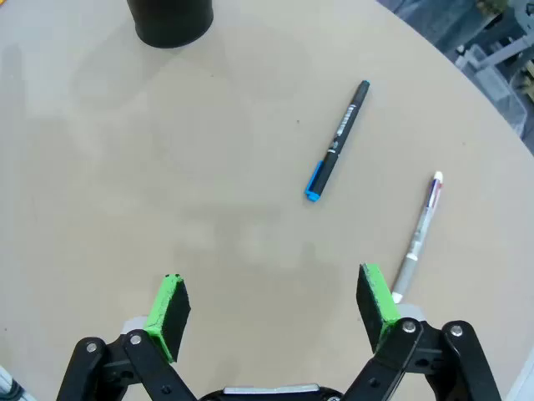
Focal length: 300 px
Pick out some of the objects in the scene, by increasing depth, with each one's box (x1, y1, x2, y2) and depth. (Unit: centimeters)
black cup: [128, 0, 214, 48], 21.6 cm
black marker pen: [305, 80, 370, 202], 25.0 cm
white ballpoint pen: [392, 171, 443, 303], 26.1 cm

